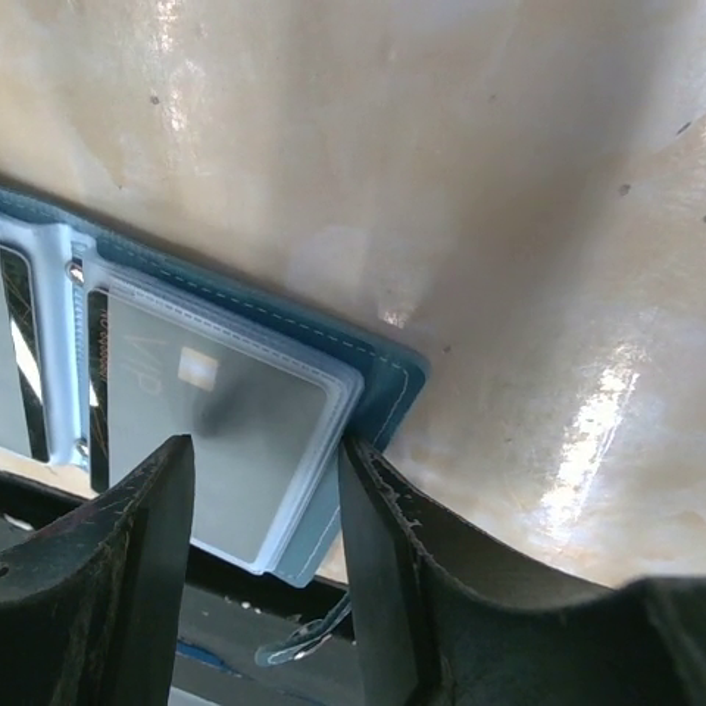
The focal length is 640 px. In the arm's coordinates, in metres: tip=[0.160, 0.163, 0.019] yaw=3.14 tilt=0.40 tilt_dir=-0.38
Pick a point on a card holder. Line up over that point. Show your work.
Card holder: pixel (393, 368)
Where the gripper would land: (266, 444)
Error right in the picture ≈ 0.026 m
Error up in the picture ≈ 0.028 m
Picture right, in the arm's axes = (cos(yaw), sin(yaw)) = (cos(3.14), sin(3.14)) = (-1.000, 0.002)
Picture up, in the arm's axes = (-sin(yaw), cos(yaw)) = (-0.002, -1.000)
Move = error right × picture right + error up × picture up = 0.026 × (-1.000, 0.002) + 0.028 × (-0.002, -1.000) = (-0.026, -0.028) m
New position = tip + move = (0.160, 0.163) + (-0.026, -0.028) = (0.134, 0.135) m
Distance to move = √((-0.026)² + (-0.028)²) = 0.038 m
Lined up before the move (within 0.02 m)? 0.038 ≥ 0.02, so no
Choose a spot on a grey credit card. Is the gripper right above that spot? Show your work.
Grey credit card: pixel (175, 383)
Where the gripper would land: (266, 444)
Error right in the picture ≈ -0.020 m
Error up in the picture ≈ 0.015 m
Picture right, in the arm's axes = (cos(yaw), sin(yaw)) = (cos(3.14), sin(3.14)) = (-1.000, 0.002)
Picture up, in the arm's axes = (-sin(yaw), cos(yaw)) = (-0.002, -1.000)
Move = error right × picture right + error up × picture up = -0.020 × (-1.000, 0.002) + 0.015 × (-0.002, -1.000) = (0.020, -0.015) m
New position = tip + move = (0.160, 0.163) + (0.020, -0.015) = (0.180, 0.148) m
Distance to move = √(0.020² + (-0.015)²) = 0.025 m
Lined up (within 0.02 m)? 0.025 ≥ 0.02, so no
